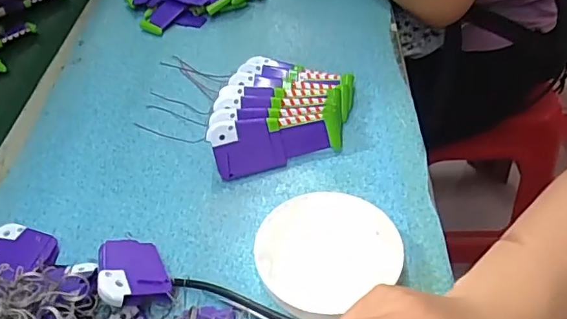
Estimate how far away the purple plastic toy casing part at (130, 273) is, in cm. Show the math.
Edge pixels: (96, 280), (172, 280)
Physical size ≈ 5.8 cm
Size in the image = 172 - 96 = 76 px
Focal length ≈ 500 px
Depth = focal length · physical size / size in the image = 500 · 5.8 / 76 = 38.2 cm
